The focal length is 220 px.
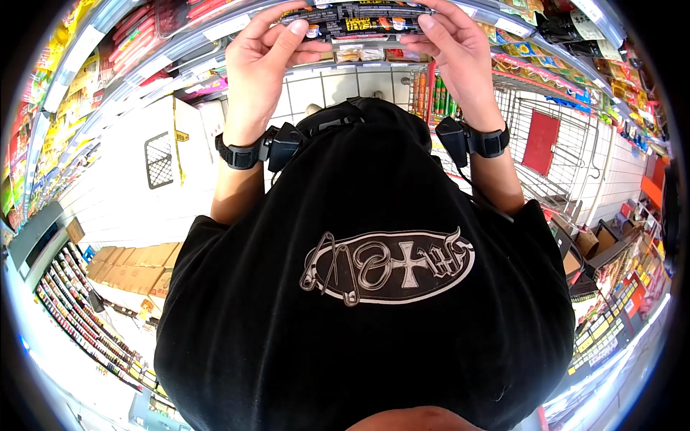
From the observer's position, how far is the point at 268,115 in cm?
21.4

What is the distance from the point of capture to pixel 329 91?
45.69 inches

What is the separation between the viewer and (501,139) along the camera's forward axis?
203 mm

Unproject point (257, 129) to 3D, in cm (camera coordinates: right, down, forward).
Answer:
(-9.1, -9.3, 21.8)

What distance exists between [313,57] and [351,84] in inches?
44.87

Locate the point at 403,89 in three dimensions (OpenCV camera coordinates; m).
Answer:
(0.367, -0.741, 1.124)

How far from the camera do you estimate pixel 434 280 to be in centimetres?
15.2

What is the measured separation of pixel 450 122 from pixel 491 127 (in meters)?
0.053

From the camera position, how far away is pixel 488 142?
210 millimetres

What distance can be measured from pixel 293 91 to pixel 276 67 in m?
1.197

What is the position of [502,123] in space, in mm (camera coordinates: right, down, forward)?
(190, -107, 194)

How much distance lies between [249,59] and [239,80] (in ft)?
0.072

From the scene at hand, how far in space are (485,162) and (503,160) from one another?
0.086ft

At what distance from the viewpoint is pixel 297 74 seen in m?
1.047

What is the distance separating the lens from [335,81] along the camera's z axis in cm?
113.7

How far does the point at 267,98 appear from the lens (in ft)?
0.592

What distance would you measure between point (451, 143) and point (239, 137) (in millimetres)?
245

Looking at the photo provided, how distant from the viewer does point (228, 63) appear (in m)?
0.154
